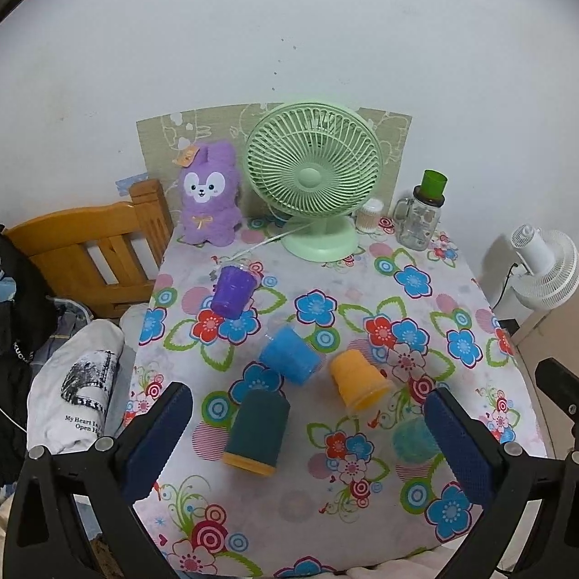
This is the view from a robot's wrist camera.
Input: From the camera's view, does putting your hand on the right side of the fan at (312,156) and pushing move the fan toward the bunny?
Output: Yes
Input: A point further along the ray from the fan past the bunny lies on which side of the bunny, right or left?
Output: Left
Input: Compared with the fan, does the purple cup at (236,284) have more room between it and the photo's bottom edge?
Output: No
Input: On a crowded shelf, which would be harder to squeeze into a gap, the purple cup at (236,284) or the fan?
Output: The fan
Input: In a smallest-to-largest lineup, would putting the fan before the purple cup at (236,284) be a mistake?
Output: Yes
